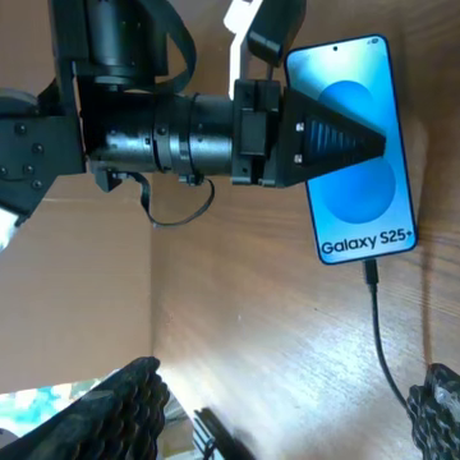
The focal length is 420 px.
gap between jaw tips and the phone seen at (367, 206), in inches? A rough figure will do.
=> 9 in
